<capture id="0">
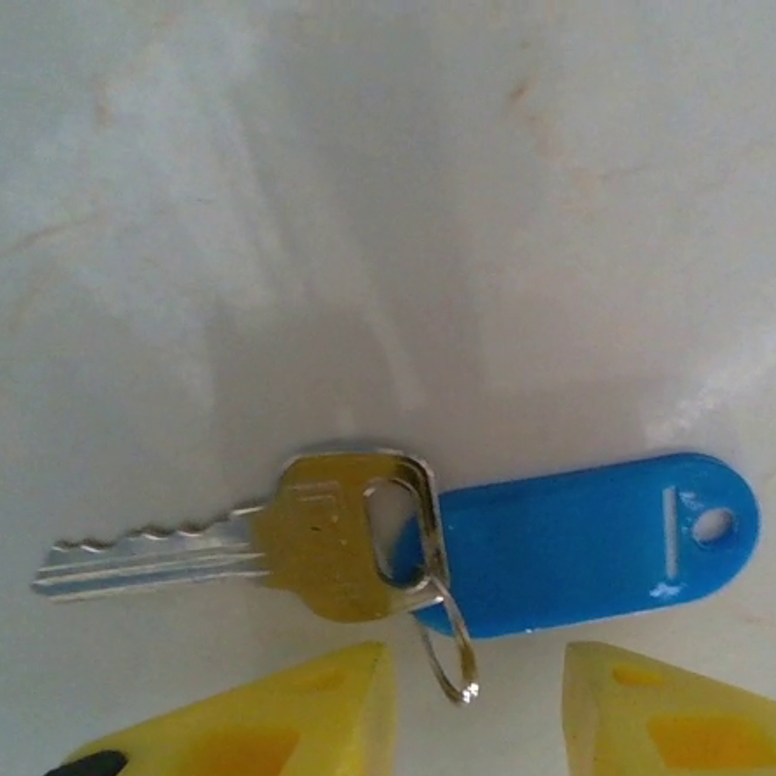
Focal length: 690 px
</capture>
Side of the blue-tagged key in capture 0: right.
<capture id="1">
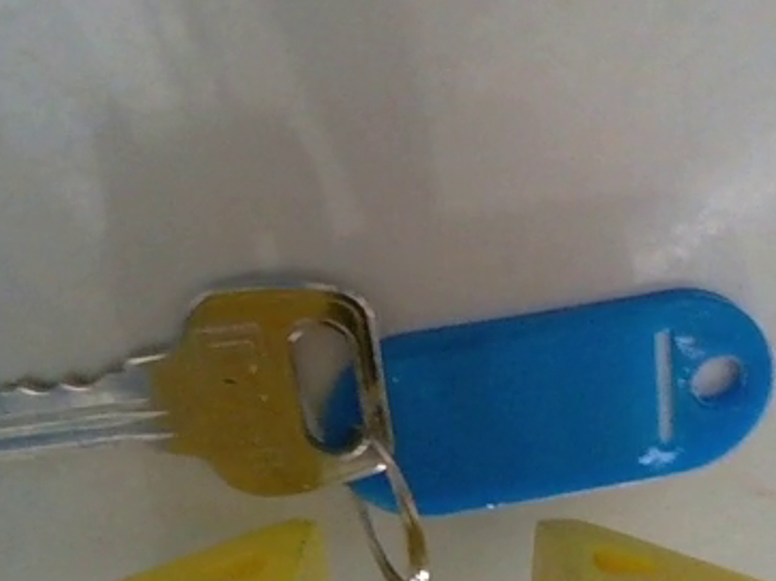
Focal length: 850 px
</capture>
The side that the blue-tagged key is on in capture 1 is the right.
